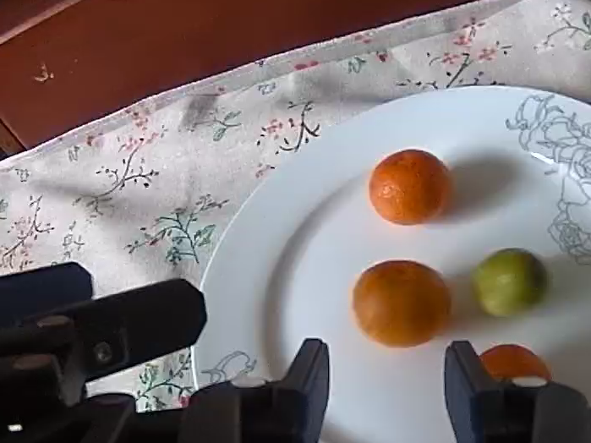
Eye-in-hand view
### Is the width of the green fruit seen at <508, 281> larger than 4.2 cm? Answer yes or no.
No.

### On screen, must the green fruit seen at <508, 281> move down or up to reach the small orange seen at <514, 363>?
Down.

